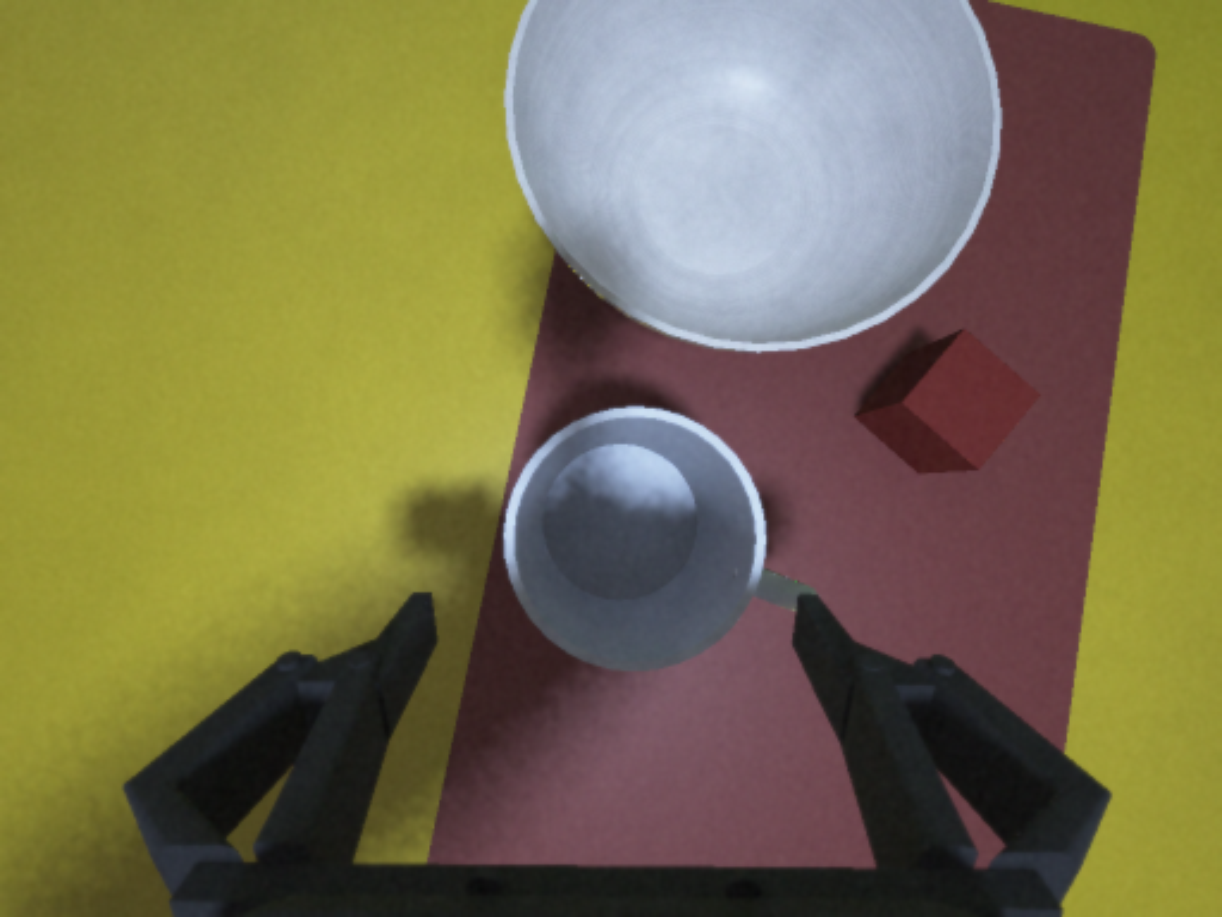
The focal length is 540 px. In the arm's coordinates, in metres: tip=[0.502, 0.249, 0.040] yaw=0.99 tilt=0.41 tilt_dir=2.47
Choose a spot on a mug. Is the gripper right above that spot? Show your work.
Mug: at (638, 540)
Where the gripper would land: (604, 562)
Error right in the picture ≈ 0.017 m
Error up in the picture ≈ 0.010 m
Picture right, in the arm's axes = (cos(yaw), sin(yaw)) = (cos(0.99), sin(0.99)) = (0.549, 0.836)
Picture up, in the arm's axes = (-sin(yaw), cos(yaw)) = (-0.836, 0.549)
Move = error right × picture right + error up × picture up = 0.017 × (0.549, 0.836) + 0.010 × (-0.836, 0.549) = (0.001, 0.020) m
New position = tip + move = (0.502, 0.249) + (0.001, 0.020) = (0.503, 0.269) m
Distance to move = √(0.001² + 0.020²) = 0.02002 m
Lined up (within 0.02 m)? 0.02002 ≥ 0.02, so no
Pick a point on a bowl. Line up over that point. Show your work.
Bowl: at (755, 156)
Where the gripper would land: (604, 562)
Error right in the picture ≈ 0.077 m
Error up in the picture ≈ 0.207 m
Picture right, in the arm's axes = (cos(yaw), sin(yaw)) = (cos(0.99), sin(0.99)) = (0.549, 0.836)
Picture up, in the arm's axes = (-sin(yaw), cos(yaw)) = (-0.836, 0.549)
Move = error right × picture right + error up × picture up = 0.077 × (0.549, 0.836) + 0.207 × (-0.836, 0.549) = (-0.131, 0.178) m
New position = tip + move = (0.502, 0.249) + (-0.131, 0.178) = (0.371, 0.427) m
Distance to move = √((-0.131)² + 0.178²) = 0.221 m
Lined up to begin with (within 0.02 m)? 0.221 ≥ 0.02, so no
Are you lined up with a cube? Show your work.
Cube: at (948, 404)
Where the gripper would land: (604, 562)
Error right in the picture ≈ 0.146 m
Error up in the picture ≈ 0.072 m
Picture right, in the arm's axes = (cos(yaw), sin(yaw)) = (cos(0.99), sin(0.99)) = (0.549, 0.836)
Picture up, in the arm's axes = (-sin(yaw), cos(yaw)) = (-0.836, 0.549)
Move = error right × picture right + error up × picture up = 0.146 × (0.549, 0.836) + 0.072 × (-0.836, 0.549) = (0.020, 0.162) m
New position = tip + move = (0.502, 0.249) + (0.020, 0.162) = (0.522, 0.411) m
Distance to move = √(0.020² + 0.162²) = 0.163 m
Lined up (within 0.02 m)? 0.163 ≥ 0.02, so no
